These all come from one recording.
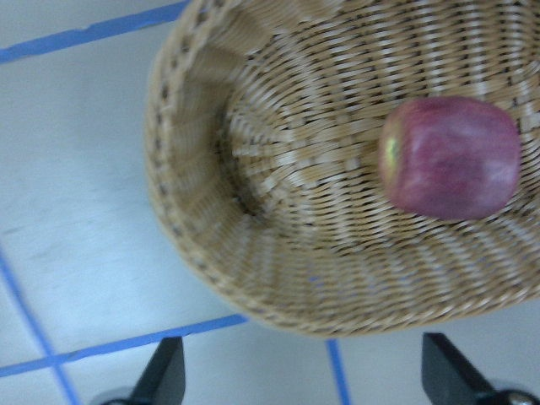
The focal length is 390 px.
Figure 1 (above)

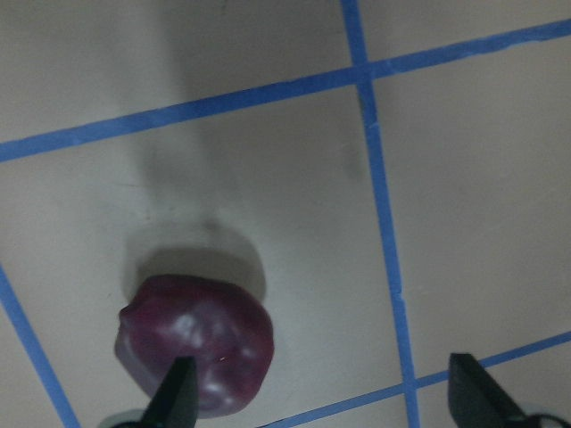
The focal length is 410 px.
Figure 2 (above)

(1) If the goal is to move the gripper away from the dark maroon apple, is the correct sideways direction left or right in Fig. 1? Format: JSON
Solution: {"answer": "left"}
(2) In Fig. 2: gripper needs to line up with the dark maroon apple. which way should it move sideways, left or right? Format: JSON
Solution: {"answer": "left"}
